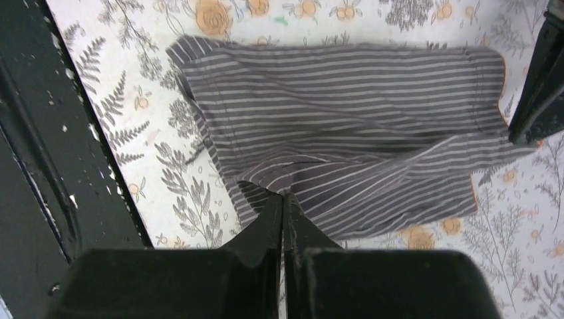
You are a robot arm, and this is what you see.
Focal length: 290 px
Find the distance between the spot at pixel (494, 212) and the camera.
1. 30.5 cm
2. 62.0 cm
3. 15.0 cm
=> 1. 30.5 cm
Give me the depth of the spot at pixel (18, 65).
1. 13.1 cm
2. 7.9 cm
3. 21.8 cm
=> 3. 21.8 cm
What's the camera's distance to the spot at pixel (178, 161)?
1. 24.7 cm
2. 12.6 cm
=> 1. 24.7 cm
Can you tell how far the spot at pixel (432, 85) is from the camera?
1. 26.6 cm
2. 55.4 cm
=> 1. 26.6 cm
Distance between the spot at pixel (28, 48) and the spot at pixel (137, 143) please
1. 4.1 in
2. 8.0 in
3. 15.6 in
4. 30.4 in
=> 1. 4.1 in
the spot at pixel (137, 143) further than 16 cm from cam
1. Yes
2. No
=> 1. Yes
